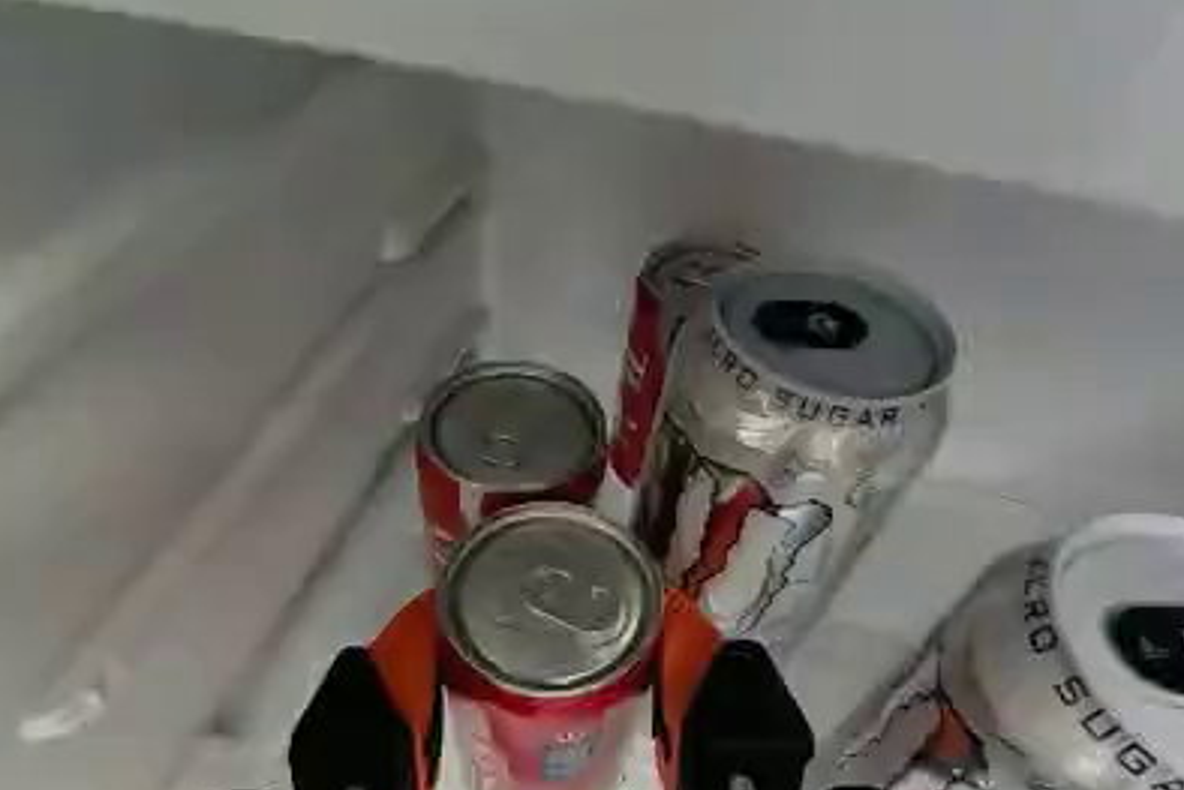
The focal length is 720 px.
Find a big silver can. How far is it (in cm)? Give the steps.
Position in the image: (803, 410)
Edges: (662, 412), (906, 486)
Apparent size = √((906 - 662)² + (486 - 412)²) = 255 px
Actual size ≈ 5.9 cm
Depth = focal length · actual size / apparent size = 720 · 5.9 / 255 = 16.7 cm
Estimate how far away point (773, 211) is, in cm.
32.0
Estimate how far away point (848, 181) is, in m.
0.302
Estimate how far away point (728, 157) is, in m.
0.310
